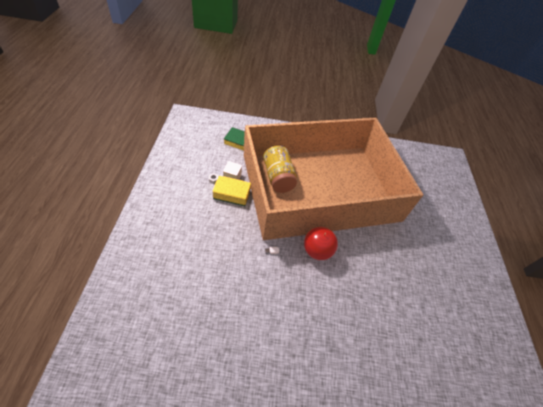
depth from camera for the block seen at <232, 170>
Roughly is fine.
~0.9 m
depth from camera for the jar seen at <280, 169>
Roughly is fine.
~0.9 m
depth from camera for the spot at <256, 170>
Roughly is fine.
~0.8 m
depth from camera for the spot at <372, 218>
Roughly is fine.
~0.9 m
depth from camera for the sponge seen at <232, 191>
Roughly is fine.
~0.9 m
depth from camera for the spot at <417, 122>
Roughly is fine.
~2.3 m
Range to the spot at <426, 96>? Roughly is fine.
~2.5 m
